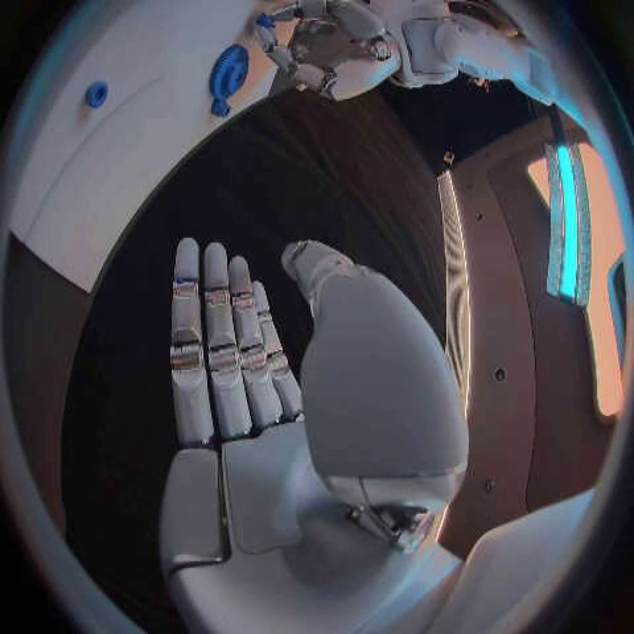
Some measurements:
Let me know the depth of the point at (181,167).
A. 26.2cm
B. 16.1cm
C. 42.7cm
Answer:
B. 16.1cm
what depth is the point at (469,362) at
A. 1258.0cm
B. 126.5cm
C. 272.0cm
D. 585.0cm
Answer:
B. 126.5cm
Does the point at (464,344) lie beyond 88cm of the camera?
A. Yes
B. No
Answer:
A. Yes
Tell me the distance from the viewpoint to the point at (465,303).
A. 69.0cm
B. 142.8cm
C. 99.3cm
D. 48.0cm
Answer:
B. 142.8cm
